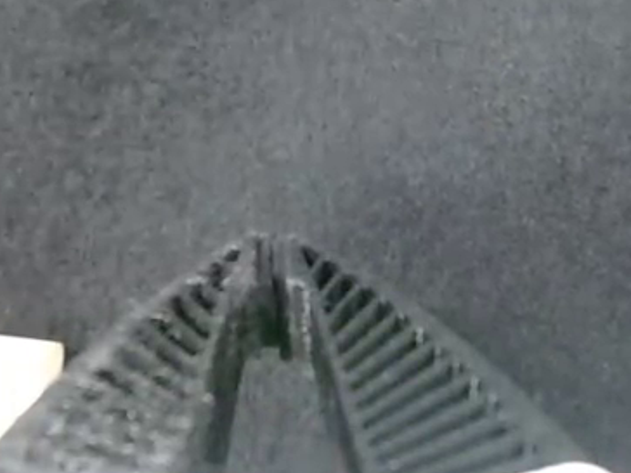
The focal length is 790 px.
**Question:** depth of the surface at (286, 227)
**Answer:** 15.3 centimetres.

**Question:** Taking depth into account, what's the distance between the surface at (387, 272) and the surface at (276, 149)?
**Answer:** 3.2 centimetres.

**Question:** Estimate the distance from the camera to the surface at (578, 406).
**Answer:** 15.0 centimetres.

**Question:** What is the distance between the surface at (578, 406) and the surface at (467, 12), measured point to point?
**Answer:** 7.8 centimetres.

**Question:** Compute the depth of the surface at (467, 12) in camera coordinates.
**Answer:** 15.2 centimetres.

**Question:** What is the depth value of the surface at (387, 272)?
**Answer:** 15.2 centimetres.

